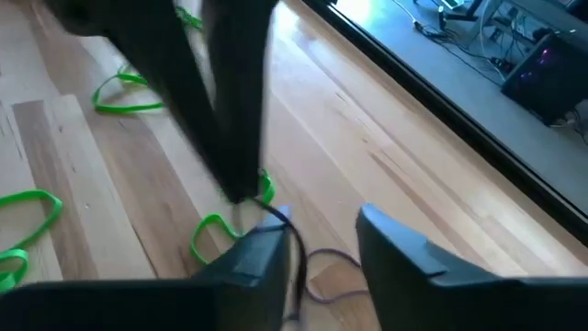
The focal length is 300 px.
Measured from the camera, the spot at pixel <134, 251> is 7.8 inches away.
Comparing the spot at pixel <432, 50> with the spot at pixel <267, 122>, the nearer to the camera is the spot at pixel <267, 122>.
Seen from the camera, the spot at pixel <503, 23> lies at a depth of 103.2 inches.
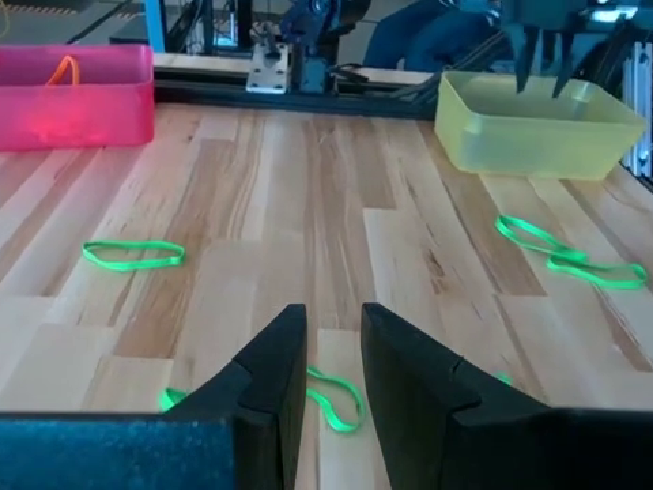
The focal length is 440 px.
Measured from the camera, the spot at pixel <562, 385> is 11.0 inches away.
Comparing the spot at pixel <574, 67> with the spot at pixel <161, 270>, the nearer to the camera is the spot at pixel <161, 270>.
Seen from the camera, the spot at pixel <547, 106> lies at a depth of 21.7 inches.
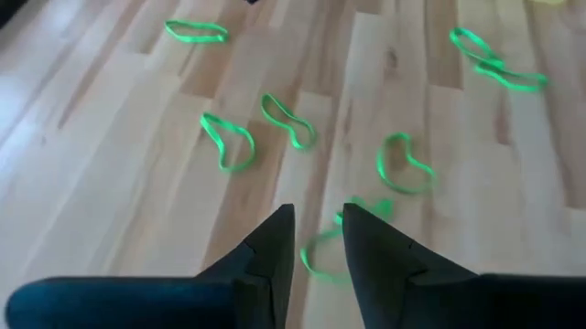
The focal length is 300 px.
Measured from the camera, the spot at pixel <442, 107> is 12.4 inches away.
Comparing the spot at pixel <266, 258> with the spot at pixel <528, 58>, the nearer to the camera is the spot at pixel <266, 258>.
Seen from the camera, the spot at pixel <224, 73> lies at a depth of 12.9 inches.
